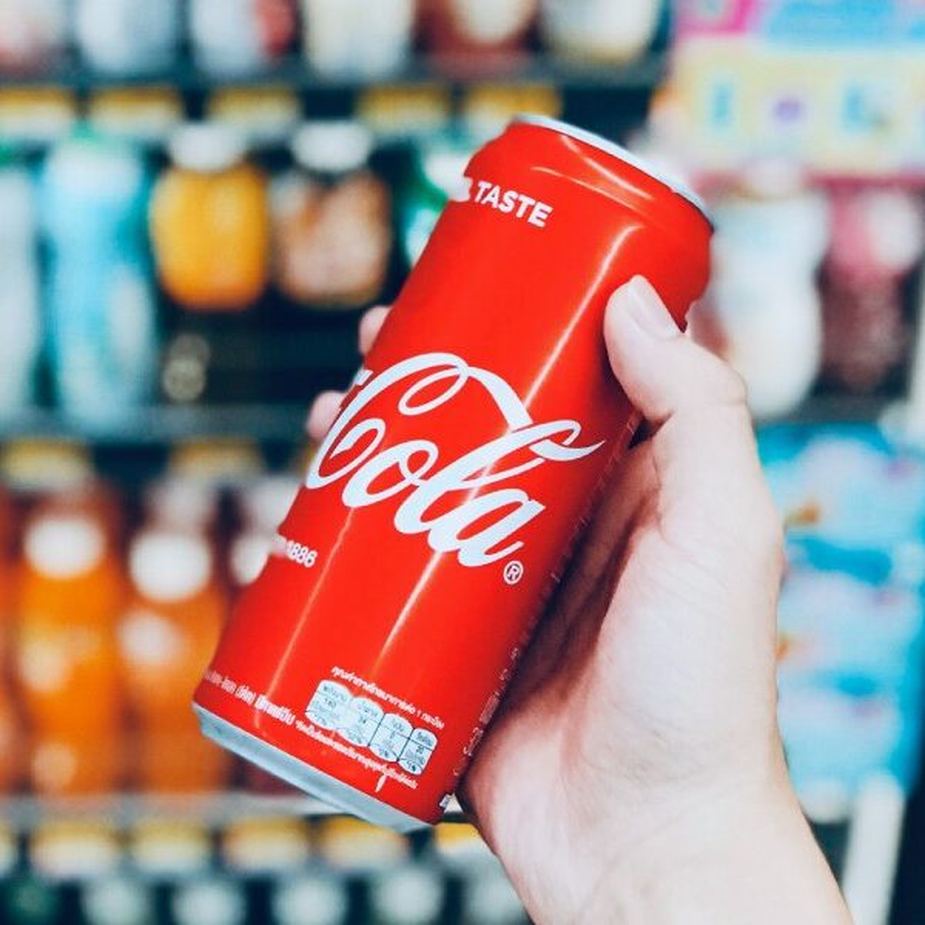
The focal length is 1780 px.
Input: What is the true 3D distance from the red soda can near (449, 481) to point (635, 339)?
[a] 23 mm
[b] 47 mm
Output: [b]
Input: Tell me the distance from the viewpoint to the red soda can near (449, 481).
[a] 165 mm
[b] 356 mm
Output: [b]
Input: Point (523, 501) closer than 800 mm to the lens?
[a] No
[b] Yes
Output: [b]
Input: Give the depth of point (635, 339) relative to the camera.
[a] 717 mm
[b] 85 mm
[c] 173 mm
[d] 352 mm
Output: [d]
Input: From the camera, how far is point (517, 605)?
[a] 361 mm
[b] 171 mm
Output: [a]
Input: How far apart, point to point, are point (517, 605) and point (662, 145)?
[a] 297 mm
[b] 178 mm
Output: [b]
